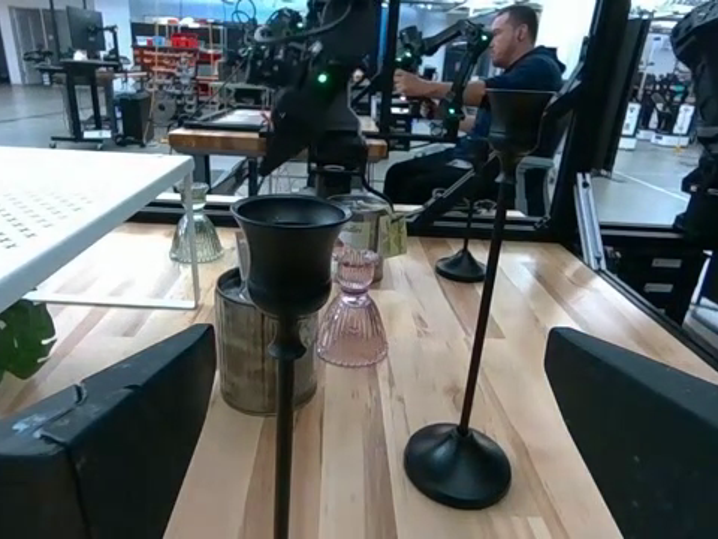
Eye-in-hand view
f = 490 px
Question: Compare the depth of the spot at <175, 282> and the spot at <63, 138>. Which is farther?
(a) the spot at <63, 138>
(b) the spot at <175, 282>
Answer: a

Question: Compare the depth of the spot at <132, 413> and the spot at <249, 433>. Which is farther?
(a) the spot at <132, 413>
(b) the spot at <249, 433>
Answer: b

Question: Estimate the distance from the camera to the spot at <392, 228>.
(a) 0.200m
(b) 0.338m
(c) 0.571m
(d) 0.118m
Answer: c

Question: What is the distance between the camera and the spot at <364, 217>?
(a) 0.241m
(b) 0.516m
Answer: b

Question: The spot at <431, 285> is how far from the camera?
(a) 1.202m
(b) 0.287m
(c) 0.587m
Answer: c

